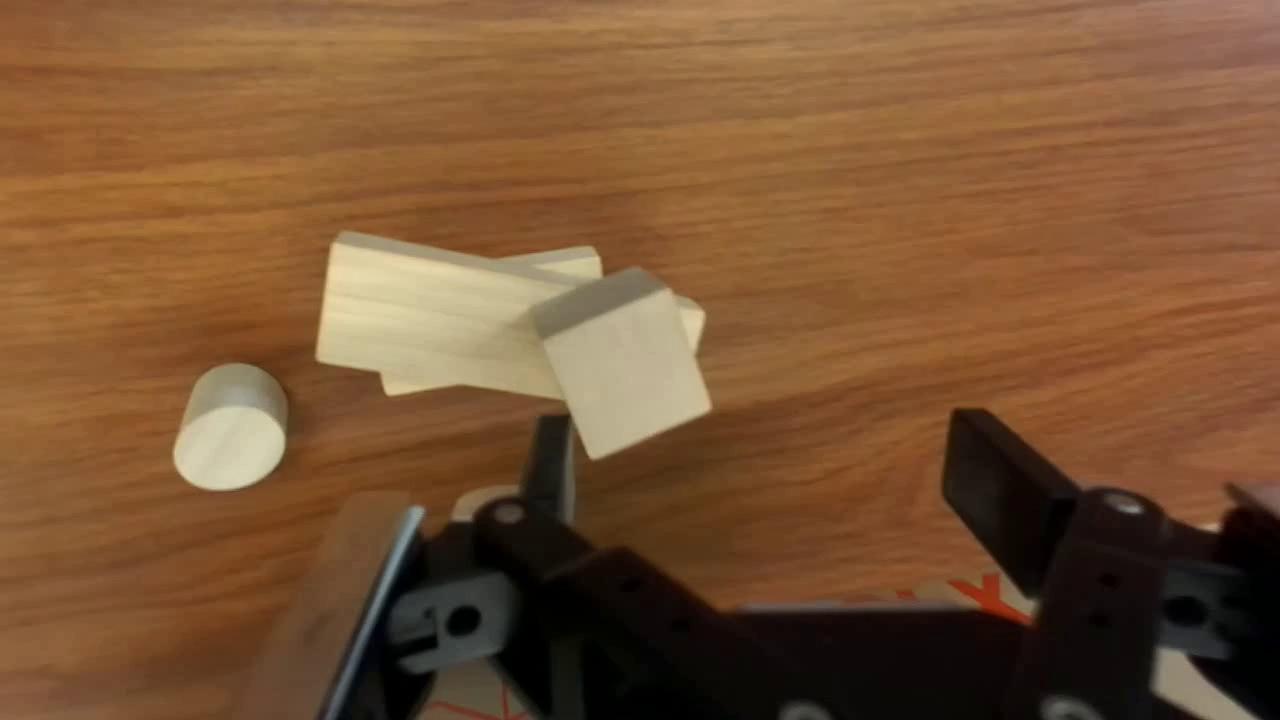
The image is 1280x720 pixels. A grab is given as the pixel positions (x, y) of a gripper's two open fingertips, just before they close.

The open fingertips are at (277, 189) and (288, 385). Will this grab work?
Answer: No

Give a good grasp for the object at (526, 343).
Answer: [[508, 406], [530, 211]]

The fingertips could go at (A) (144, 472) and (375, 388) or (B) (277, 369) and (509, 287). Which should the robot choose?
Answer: A

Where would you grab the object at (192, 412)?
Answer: [[156, 360], [333, 455]]

